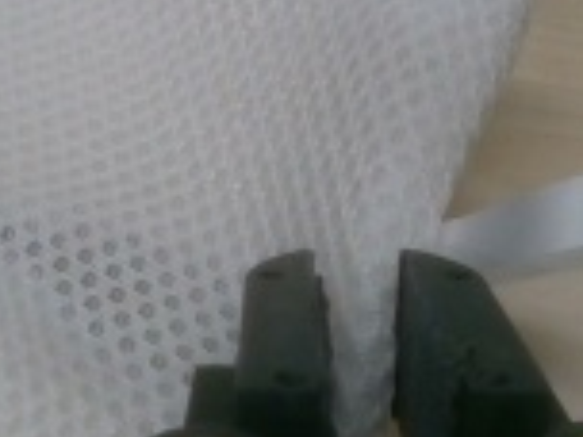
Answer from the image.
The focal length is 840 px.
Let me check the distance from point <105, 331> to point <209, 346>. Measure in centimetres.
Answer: 1.5 cm
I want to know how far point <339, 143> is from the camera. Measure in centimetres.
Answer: 12.7 cm
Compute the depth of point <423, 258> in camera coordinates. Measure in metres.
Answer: 0.100 m
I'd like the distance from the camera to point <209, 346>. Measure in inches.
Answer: 4.4 in
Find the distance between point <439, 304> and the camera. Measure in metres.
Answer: 0.089 m
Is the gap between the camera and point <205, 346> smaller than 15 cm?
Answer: yes
